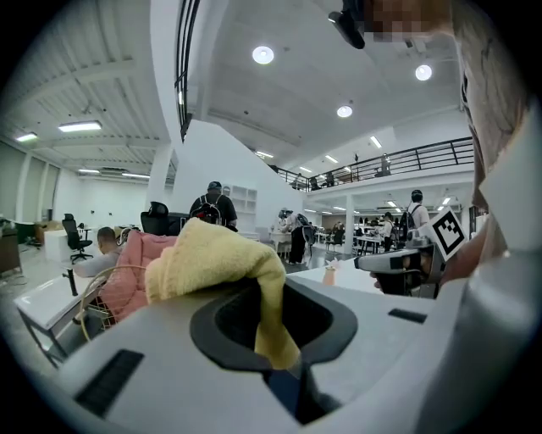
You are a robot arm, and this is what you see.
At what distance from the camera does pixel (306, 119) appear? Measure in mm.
5186 millimetres
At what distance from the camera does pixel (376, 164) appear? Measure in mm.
4227 millimetres
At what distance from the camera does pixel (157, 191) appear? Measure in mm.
1766 millimetres
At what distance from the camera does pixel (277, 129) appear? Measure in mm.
6280 millimetres
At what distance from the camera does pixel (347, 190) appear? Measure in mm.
5075 millimetres
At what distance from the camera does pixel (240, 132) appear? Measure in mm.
6596 millimetres
